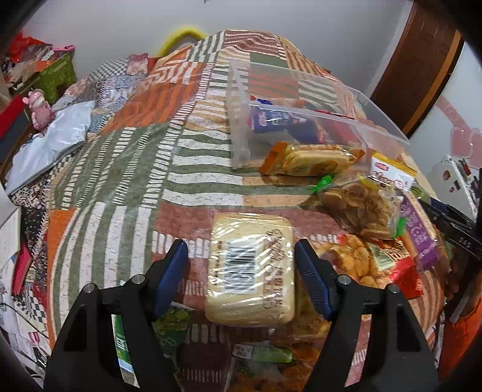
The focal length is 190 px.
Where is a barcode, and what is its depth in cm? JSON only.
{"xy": [249, 271], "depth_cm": 10.1}
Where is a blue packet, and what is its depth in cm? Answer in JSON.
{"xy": [271, 121], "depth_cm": 14.9}
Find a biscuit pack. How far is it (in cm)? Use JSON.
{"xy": [313, 158], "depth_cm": 16.0}
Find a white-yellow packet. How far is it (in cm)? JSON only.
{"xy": [392, 174], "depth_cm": 16.5}
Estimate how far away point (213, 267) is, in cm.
10.1
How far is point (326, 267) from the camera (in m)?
0.081
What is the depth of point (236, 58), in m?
0.375
